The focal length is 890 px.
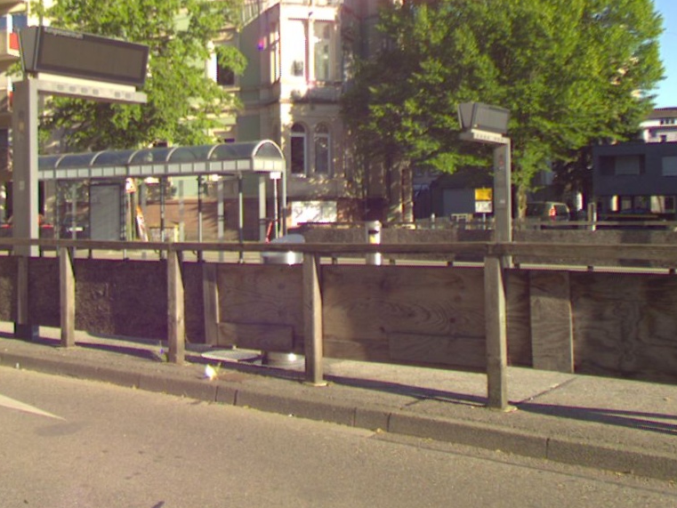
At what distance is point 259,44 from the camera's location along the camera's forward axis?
37261 mm

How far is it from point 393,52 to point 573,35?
9.96 metres

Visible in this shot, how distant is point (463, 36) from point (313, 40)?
798 centimetres

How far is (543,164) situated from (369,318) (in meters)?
36.6

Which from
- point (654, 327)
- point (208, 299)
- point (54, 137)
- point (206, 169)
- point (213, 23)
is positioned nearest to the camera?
point (654, 327)

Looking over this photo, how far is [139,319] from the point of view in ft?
25.6

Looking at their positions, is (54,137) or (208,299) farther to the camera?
(54,137)

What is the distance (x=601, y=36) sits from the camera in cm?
3411

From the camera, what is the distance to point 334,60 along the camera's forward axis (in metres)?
37.1

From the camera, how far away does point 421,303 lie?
20.5 feet

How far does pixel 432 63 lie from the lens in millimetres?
32081

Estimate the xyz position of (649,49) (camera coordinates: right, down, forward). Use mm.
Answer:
(11617, -7595, 35377)

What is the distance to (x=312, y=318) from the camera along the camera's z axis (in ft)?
22.0

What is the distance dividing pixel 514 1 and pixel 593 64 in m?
3.40

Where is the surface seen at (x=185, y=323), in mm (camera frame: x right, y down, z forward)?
(-1307, 572, 7480)

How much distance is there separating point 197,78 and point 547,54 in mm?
12653

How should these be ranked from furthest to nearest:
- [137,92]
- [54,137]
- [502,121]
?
[54,137]
[502,121]
[137,92]

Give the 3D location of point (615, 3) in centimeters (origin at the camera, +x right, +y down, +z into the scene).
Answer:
(1015, -916, 3454)

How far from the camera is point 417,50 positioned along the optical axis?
3272cm

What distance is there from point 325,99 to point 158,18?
801 cm

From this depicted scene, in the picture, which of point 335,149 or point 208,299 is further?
point 335,149

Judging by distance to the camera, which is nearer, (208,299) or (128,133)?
(208,299)

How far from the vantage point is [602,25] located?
119ft
